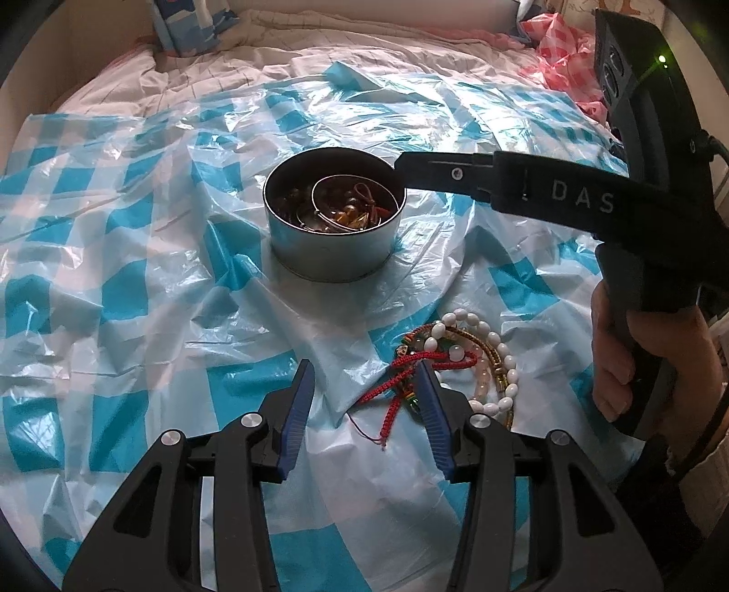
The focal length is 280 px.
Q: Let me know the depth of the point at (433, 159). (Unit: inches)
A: 4.4 inches.
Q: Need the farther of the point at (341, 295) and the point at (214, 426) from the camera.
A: The point at (341, 295).
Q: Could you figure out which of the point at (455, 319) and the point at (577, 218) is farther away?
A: The point at (455, 319).
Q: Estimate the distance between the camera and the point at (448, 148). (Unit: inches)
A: 11.7 inches.
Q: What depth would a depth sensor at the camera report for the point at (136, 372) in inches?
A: 5.1 inches.
